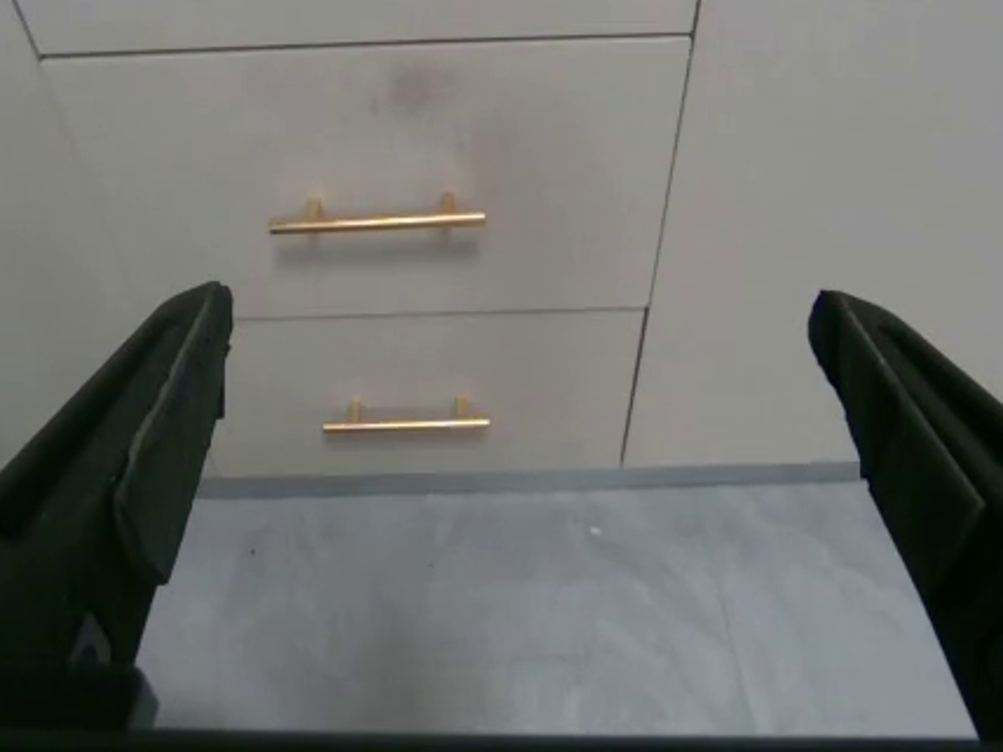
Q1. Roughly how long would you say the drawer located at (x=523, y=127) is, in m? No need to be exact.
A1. 0.40 m

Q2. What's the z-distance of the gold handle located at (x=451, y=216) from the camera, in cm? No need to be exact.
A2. 54 cm

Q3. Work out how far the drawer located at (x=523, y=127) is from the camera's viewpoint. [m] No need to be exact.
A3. 0.52 m

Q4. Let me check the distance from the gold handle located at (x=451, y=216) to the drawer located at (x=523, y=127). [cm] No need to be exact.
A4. 8 cm

